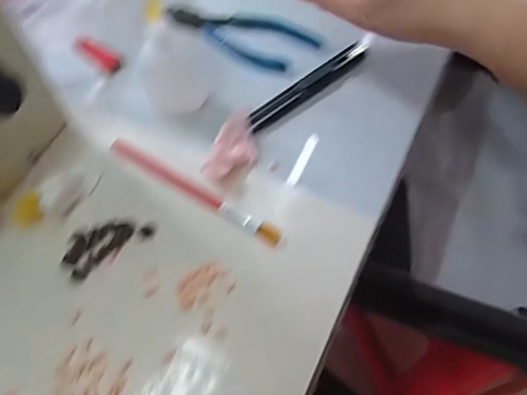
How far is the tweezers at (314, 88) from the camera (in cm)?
38.0
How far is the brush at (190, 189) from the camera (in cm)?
34.3
